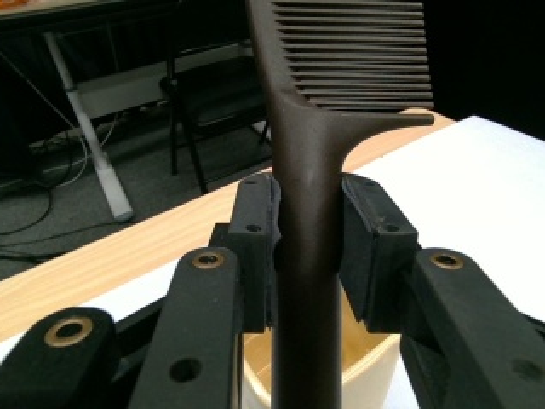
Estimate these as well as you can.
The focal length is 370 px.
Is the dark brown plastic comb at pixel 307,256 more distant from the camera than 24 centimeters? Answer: no
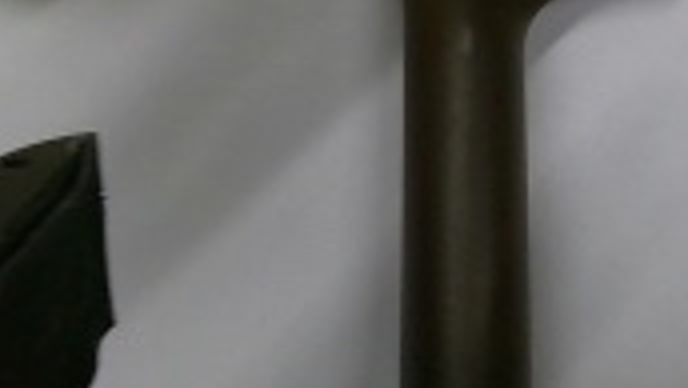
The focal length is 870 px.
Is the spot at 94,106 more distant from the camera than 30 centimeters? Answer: no
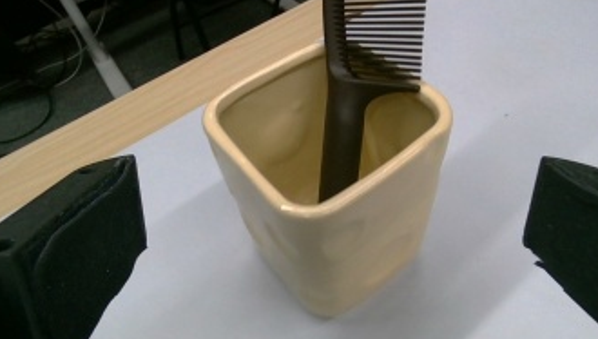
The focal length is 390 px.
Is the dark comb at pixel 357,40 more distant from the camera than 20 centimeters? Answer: no
